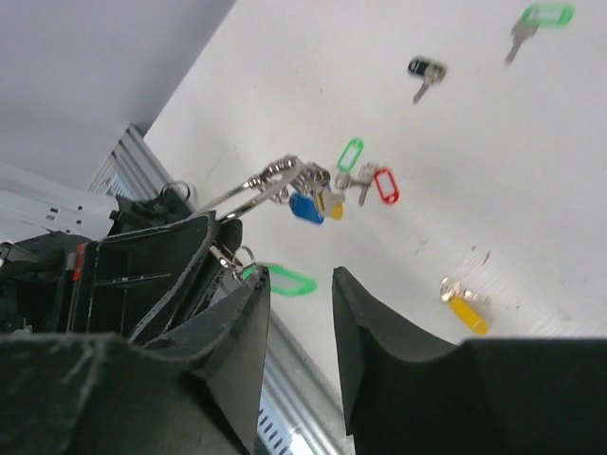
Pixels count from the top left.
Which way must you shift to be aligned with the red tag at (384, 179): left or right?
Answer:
Right
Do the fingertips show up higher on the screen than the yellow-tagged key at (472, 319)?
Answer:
Yes
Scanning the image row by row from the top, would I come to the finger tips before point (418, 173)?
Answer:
No
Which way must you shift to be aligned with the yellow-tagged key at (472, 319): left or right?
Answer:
Right
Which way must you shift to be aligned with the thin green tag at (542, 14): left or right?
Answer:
Right
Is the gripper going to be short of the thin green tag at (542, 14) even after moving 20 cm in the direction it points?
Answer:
Yes
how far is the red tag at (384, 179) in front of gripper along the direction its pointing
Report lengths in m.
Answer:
0.260 m
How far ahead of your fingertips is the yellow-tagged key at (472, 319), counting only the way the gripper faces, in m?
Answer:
0.087 m
